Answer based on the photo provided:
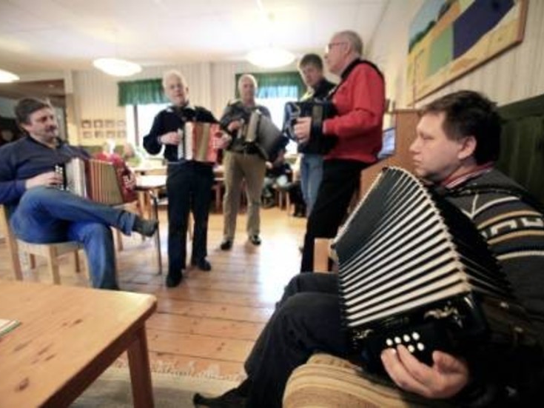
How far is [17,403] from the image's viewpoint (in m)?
0.60

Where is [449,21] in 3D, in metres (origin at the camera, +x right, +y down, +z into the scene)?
(0.89, -0.91, 1.54)

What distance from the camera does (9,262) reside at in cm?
262

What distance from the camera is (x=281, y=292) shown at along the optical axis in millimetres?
2036

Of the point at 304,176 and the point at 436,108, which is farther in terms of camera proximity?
the point at 304,176

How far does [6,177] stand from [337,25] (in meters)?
3.51

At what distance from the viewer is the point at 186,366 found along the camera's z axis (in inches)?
52.8

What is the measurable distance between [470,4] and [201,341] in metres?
1.93

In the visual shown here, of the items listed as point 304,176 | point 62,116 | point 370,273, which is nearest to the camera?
point 370,273

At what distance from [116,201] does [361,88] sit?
1.57m

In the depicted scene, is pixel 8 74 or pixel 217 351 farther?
pixel 8 74

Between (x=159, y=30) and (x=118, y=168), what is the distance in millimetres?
2666

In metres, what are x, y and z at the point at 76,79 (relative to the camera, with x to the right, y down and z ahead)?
(-3.51, -2.24, 5.80)

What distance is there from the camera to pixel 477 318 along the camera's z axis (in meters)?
0.44

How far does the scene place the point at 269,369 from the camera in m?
0.85

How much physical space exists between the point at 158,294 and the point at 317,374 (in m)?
1.57

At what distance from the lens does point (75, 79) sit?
19.0 feet

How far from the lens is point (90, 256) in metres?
1.65

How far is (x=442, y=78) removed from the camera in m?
1.67

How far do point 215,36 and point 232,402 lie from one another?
414cm

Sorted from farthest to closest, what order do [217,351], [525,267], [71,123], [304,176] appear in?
[71,123], [304,176], [217,351], [525,267]

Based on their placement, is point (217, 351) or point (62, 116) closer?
point (217, 351)

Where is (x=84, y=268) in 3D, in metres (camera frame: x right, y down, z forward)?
(-1.42, 0.49, 2.43)
